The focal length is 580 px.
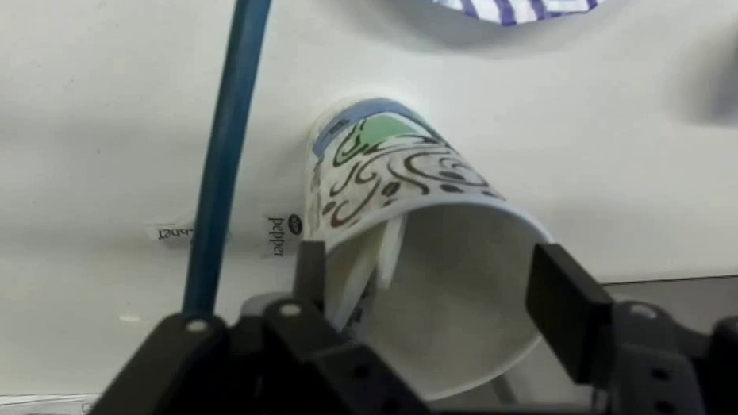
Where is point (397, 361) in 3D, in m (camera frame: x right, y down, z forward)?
(0.010, 0.058, 0.221)

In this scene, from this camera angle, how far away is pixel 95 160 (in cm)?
25.9

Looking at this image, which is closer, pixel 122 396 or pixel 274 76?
pixel 122 396

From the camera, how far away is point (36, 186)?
260 mm

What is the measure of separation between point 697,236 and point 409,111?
0.689 ft

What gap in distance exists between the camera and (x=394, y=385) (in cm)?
9.2

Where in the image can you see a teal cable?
(238,87)

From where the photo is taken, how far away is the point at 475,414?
0.096 metres

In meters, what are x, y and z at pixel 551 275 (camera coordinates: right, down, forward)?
(0.047, 0.018, 0.154)

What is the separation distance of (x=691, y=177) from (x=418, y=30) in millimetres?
180

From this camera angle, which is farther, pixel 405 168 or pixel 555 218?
pixel 555 218

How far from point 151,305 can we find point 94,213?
0.064m

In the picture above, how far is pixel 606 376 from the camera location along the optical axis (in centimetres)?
10.9

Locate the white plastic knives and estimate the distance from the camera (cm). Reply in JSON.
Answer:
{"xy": [361, 276], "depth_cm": 19.1}

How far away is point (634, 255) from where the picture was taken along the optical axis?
14.02 inches

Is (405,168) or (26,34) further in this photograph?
(26,34)

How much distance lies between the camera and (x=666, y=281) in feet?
1.215

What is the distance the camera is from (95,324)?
0.310 meters

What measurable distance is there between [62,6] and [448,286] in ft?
0.615

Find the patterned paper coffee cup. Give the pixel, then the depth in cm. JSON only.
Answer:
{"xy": [395, 167], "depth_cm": 19.0}
